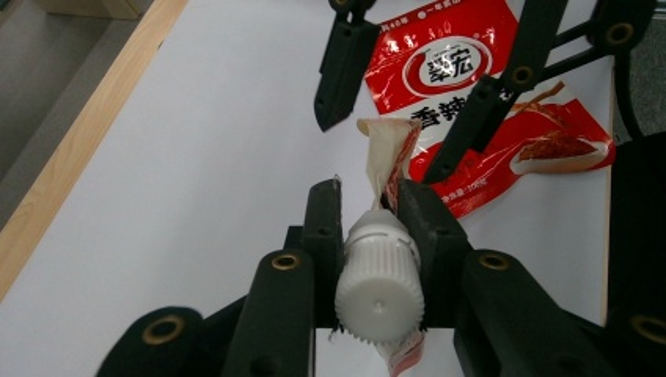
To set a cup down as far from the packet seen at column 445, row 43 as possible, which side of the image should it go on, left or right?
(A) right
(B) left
B
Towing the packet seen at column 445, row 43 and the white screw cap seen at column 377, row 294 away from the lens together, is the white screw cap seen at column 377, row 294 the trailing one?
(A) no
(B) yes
B
